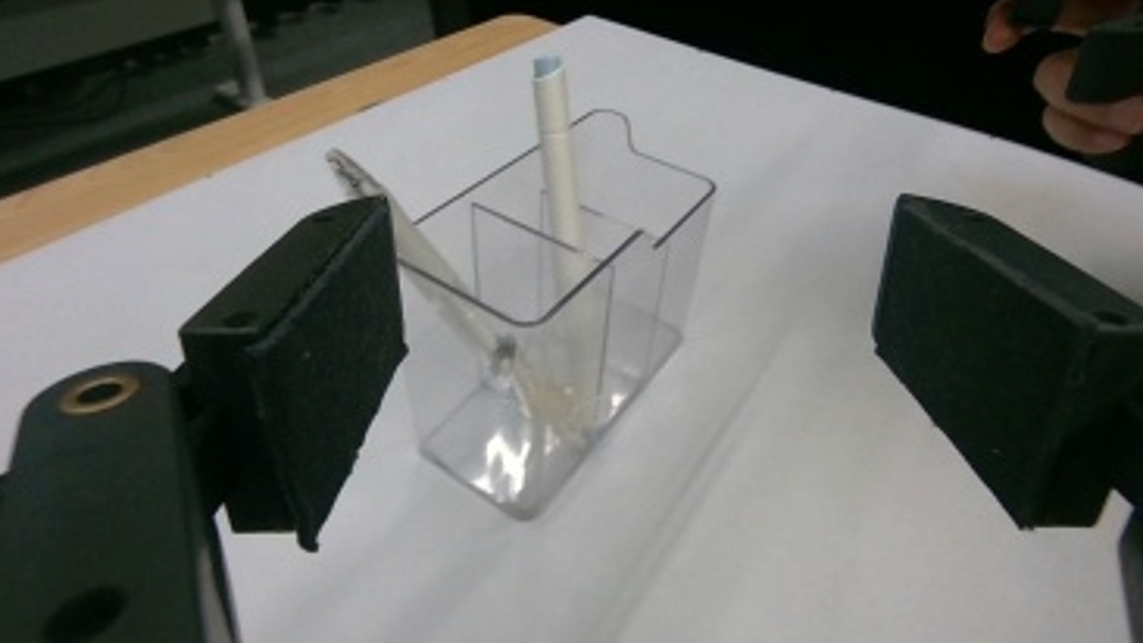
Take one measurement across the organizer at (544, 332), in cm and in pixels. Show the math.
Physical size ≈ 15.2 cm
Opposite edges: (419, 444), (650, 156)
Apparent size = √((650 - 419)² + (444 - 156)²) = 369 px
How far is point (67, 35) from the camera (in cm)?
140.6
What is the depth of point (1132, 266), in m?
0.400
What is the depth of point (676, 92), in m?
0.552
